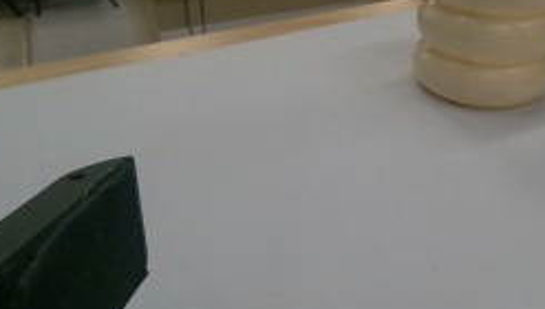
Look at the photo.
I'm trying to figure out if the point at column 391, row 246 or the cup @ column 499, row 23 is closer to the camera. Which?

the point at column 391, row 246

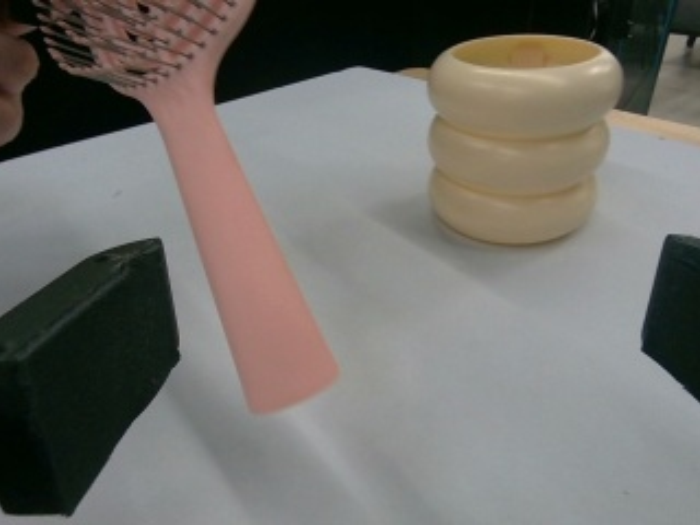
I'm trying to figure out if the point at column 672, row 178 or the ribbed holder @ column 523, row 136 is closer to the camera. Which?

the ribbed holder @ column 523, row 136

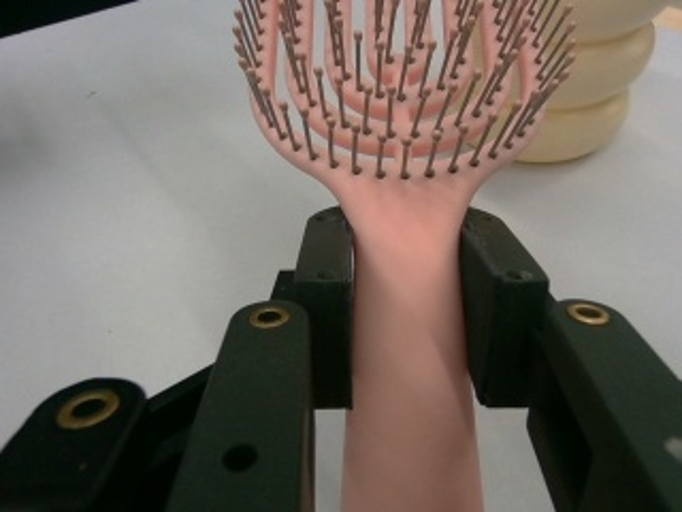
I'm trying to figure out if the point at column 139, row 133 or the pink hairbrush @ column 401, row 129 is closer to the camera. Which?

the pink hairbrush @ column 401, row 129

